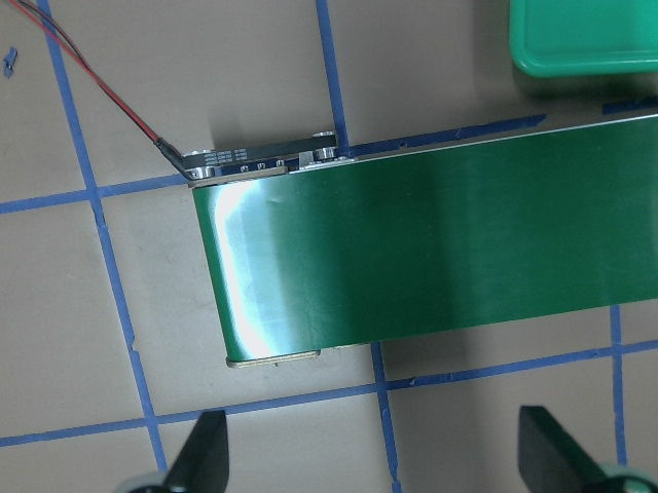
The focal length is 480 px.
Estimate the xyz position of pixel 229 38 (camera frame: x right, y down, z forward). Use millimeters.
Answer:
(-90, -186, 421)

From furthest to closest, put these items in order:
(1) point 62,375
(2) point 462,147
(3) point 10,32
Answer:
(1) point 62,375 > (3) point 10,32 > (2) point 462,147

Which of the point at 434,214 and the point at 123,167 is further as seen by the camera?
the point at 123,167

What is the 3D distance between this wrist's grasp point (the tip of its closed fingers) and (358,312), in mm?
235

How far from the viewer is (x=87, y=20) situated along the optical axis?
1.367 feet

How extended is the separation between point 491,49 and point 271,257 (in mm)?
268

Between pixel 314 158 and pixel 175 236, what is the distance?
0.517ft

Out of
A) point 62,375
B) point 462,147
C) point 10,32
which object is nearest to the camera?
point 462,147

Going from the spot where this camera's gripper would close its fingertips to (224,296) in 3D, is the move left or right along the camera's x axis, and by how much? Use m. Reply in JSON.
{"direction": "left", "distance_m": 0.101}

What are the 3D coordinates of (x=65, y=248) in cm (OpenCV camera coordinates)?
(-25.5, 0.0, 45.6)

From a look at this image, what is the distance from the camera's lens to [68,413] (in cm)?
49.1

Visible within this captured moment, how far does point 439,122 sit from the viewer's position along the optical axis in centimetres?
43.5

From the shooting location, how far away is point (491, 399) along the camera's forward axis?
490 mm

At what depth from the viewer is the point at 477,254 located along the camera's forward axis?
38.6 centimetres

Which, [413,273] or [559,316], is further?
[559,316]

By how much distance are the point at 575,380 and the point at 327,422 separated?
257 millimetres

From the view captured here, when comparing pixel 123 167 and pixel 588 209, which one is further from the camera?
pixel 123 167

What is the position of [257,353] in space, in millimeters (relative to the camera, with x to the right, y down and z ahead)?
(-63, 89, 402)

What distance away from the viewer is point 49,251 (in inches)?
17.97

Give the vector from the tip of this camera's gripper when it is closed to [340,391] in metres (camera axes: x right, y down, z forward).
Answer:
(-0.003, 0.089, 0.327)

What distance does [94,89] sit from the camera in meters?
0.428

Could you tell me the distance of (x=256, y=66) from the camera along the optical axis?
42.5 cm

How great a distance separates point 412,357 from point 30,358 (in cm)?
38.5

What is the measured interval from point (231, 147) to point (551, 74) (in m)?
0.286

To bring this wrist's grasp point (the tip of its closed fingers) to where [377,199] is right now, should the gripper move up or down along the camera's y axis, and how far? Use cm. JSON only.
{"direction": "up", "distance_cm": 9.6}

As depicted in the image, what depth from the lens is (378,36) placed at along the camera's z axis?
0.421 meters

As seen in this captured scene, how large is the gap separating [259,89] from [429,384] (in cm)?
33.2
